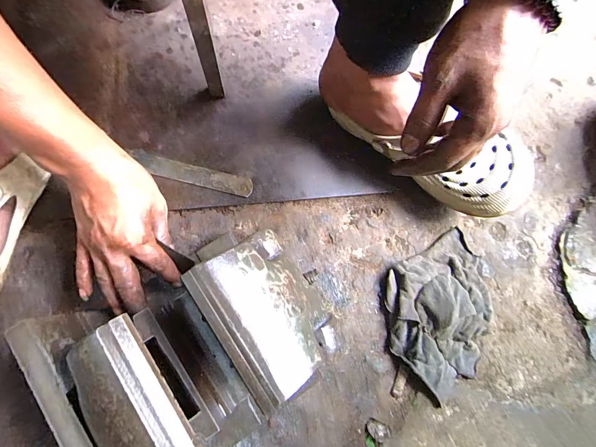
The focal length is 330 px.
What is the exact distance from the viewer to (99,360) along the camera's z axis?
20.5 cm

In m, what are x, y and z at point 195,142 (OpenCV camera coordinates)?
(-0.129, -0.103, 0.415)

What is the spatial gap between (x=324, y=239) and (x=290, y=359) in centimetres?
20.8

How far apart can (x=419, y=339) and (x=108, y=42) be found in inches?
21.82

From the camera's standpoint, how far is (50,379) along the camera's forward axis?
239 millimetres

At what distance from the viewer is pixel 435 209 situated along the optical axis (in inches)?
16.81

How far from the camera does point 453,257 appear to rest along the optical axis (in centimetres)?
39.7

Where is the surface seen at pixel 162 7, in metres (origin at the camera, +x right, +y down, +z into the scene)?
(-0.189, -0.301, 0.457)

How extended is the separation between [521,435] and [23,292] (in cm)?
58.1

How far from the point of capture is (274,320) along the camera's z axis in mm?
223

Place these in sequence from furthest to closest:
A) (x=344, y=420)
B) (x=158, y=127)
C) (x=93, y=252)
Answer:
1. (x=158, y=127)
2. (x=344, y=420)
3. (x=93, y=252)

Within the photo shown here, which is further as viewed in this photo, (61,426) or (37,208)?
(37,208)

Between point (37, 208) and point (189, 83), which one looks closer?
point (37, 208)

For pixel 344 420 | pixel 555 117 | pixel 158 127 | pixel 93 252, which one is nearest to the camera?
pixel 93 252

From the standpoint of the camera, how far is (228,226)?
402 mm

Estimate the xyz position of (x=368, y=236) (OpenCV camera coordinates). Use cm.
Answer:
(8.8, 1.6, 40.9)

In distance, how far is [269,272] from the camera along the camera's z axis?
239mm

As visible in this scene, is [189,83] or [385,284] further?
[189,83]

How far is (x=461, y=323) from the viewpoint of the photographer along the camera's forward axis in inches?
14.16

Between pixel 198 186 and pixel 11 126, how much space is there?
0.186 meters

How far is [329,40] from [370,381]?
1.482ft

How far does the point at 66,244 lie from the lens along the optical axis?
38.8cm

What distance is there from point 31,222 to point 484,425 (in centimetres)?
56.1
